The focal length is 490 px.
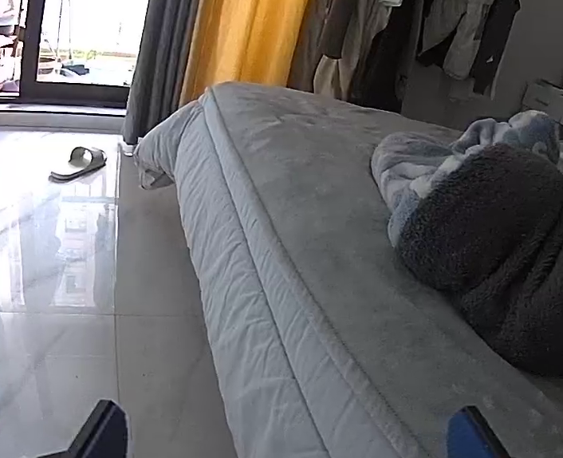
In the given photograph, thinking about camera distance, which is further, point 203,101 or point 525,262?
point 203,101

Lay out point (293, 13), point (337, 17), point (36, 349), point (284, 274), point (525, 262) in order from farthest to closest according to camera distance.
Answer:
1. point (293, 13)
2. point (337, 17)
3. point (36, 349)
4. point (284, 274)
5. point (525, 262)

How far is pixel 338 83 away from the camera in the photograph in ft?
5.921

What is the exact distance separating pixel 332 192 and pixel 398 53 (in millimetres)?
1389

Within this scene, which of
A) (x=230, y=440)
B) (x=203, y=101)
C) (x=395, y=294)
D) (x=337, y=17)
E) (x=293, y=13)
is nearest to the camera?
(x=395, y=294)

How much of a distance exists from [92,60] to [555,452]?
2.223 m

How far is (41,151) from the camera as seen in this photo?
1659mm

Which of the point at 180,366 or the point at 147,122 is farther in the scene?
the point at 147,122

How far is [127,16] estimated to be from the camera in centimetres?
195.4

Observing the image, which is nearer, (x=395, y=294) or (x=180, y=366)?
(x=395, y=294)

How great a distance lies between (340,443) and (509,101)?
8.255 ft

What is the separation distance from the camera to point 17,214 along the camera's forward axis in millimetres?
1251

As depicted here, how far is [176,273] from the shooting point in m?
1.184

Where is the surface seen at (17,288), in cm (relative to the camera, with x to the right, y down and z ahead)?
(-59.1, 12.1, 98.3)

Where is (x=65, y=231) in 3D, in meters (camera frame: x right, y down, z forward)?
(-0.577, -0.002, 1.228)

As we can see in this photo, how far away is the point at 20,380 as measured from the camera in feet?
2.512

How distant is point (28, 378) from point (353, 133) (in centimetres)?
77.1

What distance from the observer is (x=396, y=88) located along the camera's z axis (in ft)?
6.272

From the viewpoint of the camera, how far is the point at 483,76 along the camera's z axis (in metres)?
1.960

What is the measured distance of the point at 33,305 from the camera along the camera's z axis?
0.949 metres

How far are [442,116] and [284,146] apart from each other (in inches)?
68.97

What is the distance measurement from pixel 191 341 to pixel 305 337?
1.888 feet

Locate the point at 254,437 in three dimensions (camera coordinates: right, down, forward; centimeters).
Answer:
(-2.8, 21.6, 47.7)
